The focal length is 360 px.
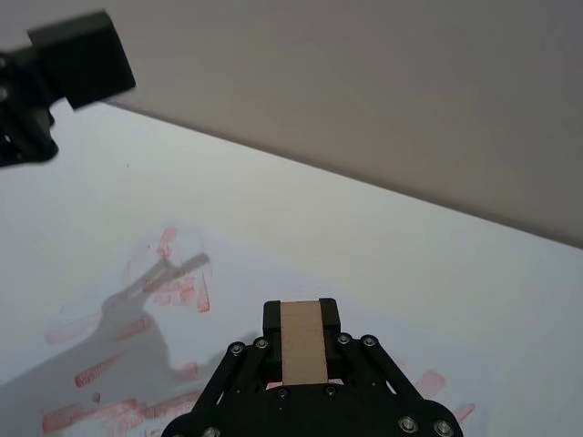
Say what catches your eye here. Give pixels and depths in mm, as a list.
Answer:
- stamp [301,341]: 144 mm

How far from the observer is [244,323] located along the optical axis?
0.860 ft

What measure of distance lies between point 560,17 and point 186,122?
37.7 centimetres

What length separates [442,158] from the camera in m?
0.313

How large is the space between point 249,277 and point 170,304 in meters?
0.063

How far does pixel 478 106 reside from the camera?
0.269 meters

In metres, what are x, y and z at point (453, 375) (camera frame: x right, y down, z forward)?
(0.108, 0.104, 0.236)

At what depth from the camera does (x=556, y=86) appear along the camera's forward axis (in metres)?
0.236

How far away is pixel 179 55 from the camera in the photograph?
38.3 centimetres

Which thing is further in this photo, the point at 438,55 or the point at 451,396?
the point at 438,55

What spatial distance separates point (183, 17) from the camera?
34.9cm

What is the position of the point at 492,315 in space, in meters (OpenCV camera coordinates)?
(0.149, 0.071, 0.262)

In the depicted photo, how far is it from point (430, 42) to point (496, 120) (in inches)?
3.06

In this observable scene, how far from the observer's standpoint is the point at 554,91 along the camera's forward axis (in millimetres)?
239

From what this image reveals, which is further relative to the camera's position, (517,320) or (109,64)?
(517,320)

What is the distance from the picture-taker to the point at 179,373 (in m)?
0.238

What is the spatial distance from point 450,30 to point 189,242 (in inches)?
10.20

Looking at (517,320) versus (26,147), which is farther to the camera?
(517,320)
